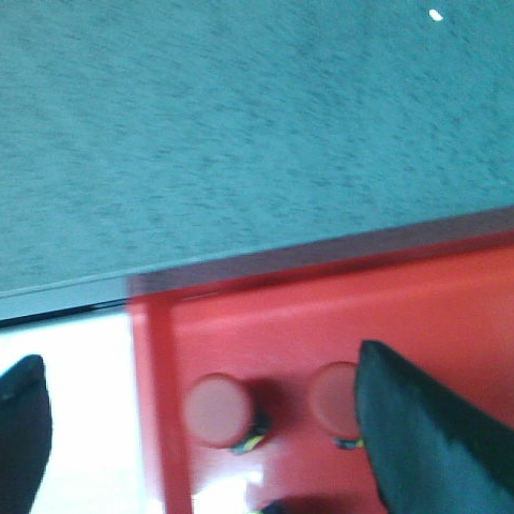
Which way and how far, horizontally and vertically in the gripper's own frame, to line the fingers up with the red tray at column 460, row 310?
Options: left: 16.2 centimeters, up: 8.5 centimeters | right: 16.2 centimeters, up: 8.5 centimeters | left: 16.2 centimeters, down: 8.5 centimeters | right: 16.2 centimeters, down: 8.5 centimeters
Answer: right: 16.2 centimeters, down: 8.5 centimeters
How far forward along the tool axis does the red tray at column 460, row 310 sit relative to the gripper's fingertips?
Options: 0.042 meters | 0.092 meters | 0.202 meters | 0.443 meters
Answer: 0.202 meters
